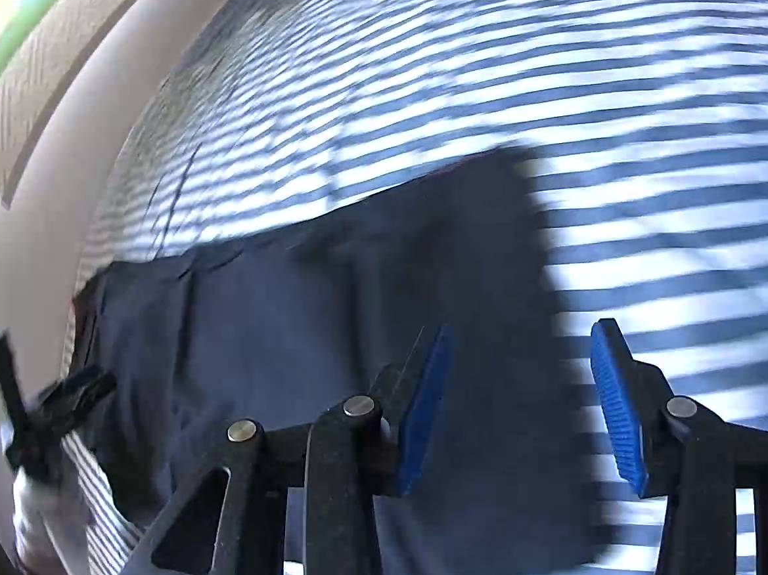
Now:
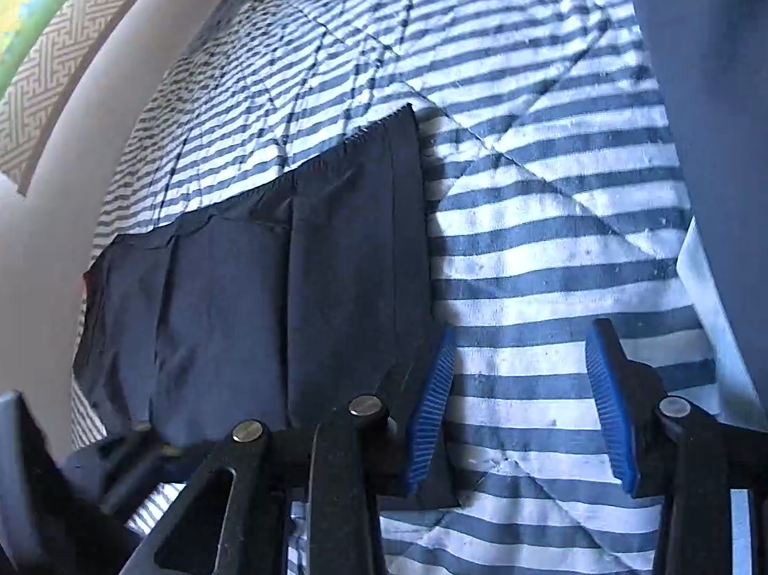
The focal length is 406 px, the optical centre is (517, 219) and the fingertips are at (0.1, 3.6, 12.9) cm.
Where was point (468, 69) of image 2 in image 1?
[561, 107]
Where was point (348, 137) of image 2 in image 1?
[424, 173]
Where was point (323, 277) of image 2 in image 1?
[407, 322]
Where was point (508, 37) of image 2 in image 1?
[598, 75]
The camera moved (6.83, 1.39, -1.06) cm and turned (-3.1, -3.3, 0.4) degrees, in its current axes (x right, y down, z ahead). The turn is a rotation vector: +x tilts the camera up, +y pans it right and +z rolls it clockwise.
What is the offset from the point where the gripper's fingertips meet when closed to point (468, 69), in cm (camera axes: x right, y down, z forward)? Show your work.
Same point in image 1: (561, 107)
Lens distortion: small
Corrected for the turn = (561, 107) rotated by (3.1, 3.3, -0.4) degrees = (585, 82)
Parallax in x = 585 - 468 = 117 px
Pixels from centre = 585 - 517 = 68 px
Depth = (focal length · move right - pixels from centre · move ahead) / parallax = (406 · 6.83 - 68 · (-1.06)) / 117 = (2772.98 - (-72.08)) / 117 = 2845.06 / 117 = 24.3 cm
Right of the camera ≈ -3.1 cm
Down from the camera ≈ -9.5 cm
From the fingertips = (right, down, depth) - fingertips = (-3.1, -9.5, 24.3) - (0.1, 3.6, 12.9) = (-3.2, -13.1, 11.4) cm
Would closing now pinch that exact spot? no
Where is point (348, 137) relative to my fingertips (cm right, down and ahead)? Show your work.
Same point in image 1: (424, 173)
Lens distortion: too large to triangulate
Depth ≈ 23.9 cm
Right of the camera ≈ -10.8 cm
Down from the camera ≈ -5.2 cm
From the fingertips = (right, down, depth) - fingertips = (-10.8, -5.2, 23.9) - (0.1, 3.6, 12.9) = (-10.9, -8.8, 11.0) cm
Would closing now pinch that exact spot? no
